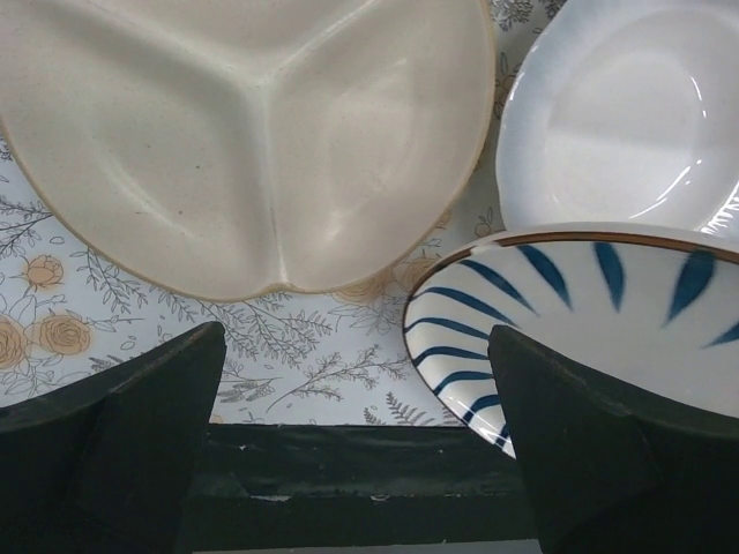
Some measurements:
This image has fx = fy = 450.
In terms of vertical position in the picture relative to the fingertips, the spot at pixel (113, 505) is further down.
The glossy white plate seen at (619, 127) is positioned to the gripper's right.
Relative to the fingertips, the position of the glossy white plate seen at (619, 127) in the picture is higher.
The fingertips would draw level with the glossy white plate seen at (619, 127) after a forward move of 149mm.
